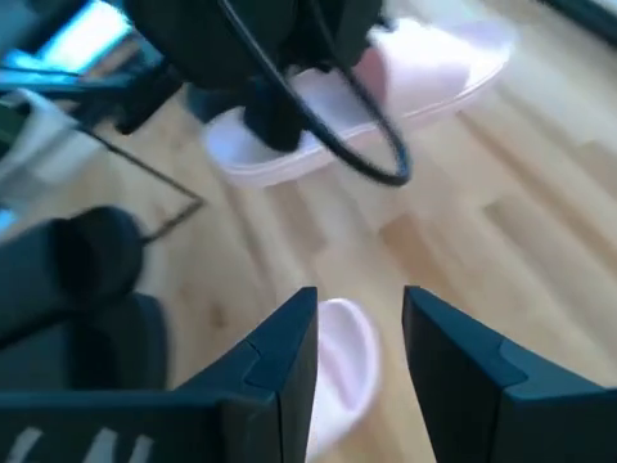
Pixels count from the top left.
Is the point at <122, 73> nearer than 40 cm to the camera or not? No
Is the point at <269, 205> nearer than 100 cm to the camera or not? Yes
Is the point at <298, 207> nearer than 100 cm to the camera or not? Yes
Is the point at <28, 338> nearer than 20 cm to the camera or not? No
